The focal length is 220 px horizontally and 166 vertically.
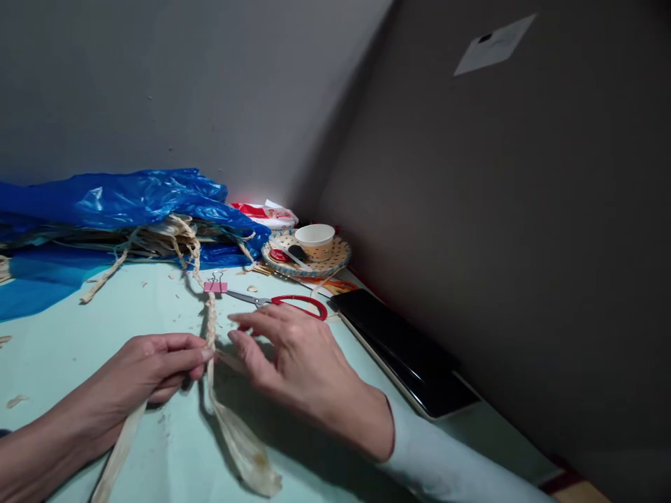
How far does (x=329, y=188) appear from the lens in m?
0.564

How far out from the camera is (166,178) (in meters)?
0.325

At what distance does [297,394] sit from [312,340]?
44 mm

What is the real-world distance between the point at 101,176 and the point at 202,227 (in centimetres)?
21.5

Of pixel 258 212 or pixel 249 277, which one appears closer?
pixel 249 277

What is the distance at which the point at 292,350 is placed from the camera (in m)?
0.156

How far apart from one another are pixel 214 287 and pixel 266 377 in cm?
17.9

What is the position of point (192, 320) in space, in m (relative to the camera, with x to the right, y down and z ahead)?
(-0.177, 0.118, 0.237)

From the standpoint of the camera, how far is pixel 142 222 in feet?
0.799

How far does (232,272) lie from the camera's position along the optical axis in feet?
1.148

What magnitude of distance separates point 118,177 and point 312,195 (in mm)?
416

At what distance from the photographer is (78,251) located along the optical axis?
248mm

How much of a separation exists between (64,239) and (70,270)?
101 mm

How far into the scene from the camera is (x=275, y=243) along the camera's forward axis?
1.502 ft

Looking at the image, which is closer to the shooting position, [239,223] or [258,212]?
[239,223]

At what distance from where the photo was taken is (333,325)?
1.049ft

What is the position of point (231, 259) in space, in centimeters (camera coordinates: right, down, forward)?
(-18.8, 1.9, 36.9)

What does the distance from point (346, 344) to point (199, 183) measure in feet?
1.409

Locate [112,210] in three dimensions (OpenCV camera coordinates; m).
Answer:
(-0.318, -0.081, 0.235)

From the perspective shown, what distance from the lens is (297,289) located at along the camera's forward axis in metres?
0.361
